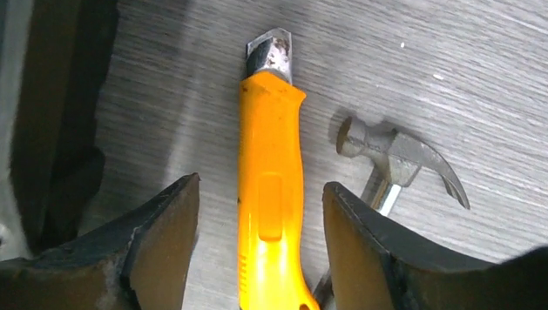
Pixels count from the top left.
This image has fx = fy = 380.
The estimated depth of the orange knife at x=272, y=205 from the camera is 16.5 cm.
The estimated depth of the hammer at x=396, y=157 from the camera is 16.3 cm.
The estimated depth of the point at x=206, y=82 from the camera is 17.1 cm.
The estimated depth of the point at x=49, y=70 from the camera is 7.1 cm.
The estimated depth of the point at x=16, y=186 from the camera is 7.3 cm.
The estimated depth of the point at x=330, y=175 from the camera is 18.2 cm.
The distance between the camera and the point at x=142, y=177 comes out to 18.4 cm.
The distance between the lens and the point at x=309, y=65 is 16.8 cm.
